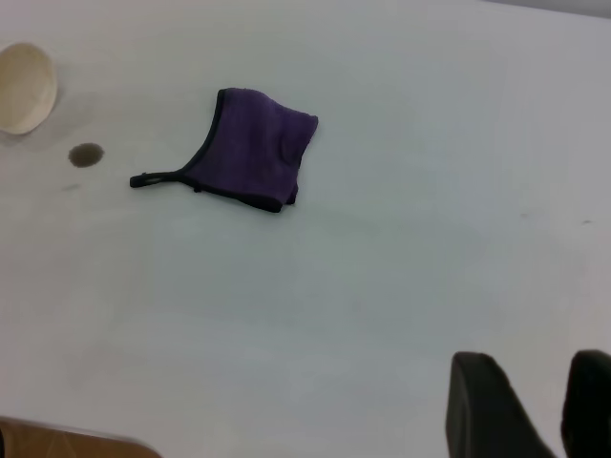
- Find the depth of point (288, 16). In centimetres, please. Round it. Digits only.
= 70
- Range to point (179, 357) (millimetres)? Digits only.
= 479
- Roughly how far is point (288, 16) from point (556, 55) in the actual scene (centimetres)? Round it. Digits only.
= 32
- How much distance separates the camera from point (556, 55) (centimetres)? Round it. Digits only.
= 68
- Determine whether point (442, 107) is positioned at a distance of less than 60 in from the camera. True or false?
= True.
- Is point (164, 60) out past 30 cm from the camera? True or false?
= True.
